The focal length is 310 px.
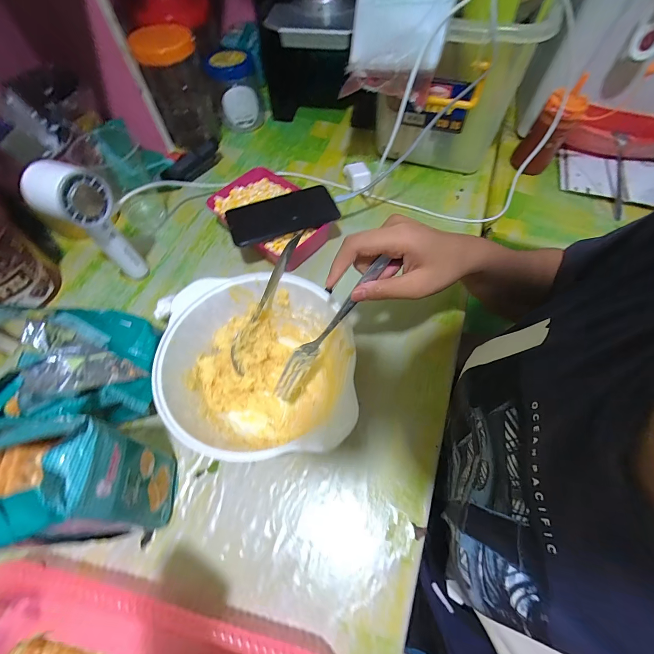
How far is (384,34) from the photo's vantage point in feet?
1.625

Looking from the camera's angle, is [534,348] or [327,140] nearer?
[534,348]

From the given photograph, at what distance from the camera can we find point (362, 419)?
0.350 meters

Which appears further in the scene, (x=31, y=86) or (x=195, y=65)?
(x=195, y=65)

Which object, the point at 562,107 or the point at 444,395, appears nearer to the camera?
the point at 444,395

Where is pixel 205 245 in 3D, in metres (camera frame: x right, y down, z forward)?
(-0.195, -0.131, 0.495)

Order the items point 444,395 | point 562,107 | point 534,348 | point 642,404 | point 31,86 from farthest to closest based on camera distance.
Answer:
point 562,107, point 31,86, point 444,395, point 534,348, point 642,404

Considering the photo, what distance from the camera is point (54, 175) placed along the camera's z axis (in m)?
0.322

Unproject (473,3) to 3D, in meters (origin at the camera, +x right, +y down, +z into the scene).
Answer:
(0.185, -0.406, 0.380)

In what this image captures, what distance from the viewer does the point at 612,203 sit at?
1.757 feet

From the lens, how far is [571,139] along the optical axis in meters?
0.545

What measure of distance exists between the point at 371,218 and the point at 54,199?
403mm

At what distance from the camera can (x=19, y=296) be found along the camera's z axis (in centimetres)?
40.5

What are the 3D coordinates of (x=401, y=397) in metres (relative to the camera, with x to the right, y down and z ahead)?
(0.088, 0.084, 0.361)

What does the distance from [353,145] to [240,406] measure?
538 mm

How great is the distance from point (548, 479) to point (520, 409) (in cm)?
5.2

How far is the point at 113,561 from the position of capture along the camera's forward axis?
11.85 inches

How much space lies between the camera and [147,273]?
457 mm

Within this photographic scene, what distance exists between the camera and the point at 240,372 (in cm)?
35.0

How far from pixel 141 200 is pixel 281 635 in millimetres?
601

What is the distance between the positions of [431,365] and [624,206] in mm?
490

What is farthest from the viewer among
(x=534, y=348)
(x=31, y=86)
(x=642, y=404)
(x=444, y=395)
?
(x=31, y=86)

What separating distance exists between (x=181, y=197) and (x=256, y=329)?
13.18 inches
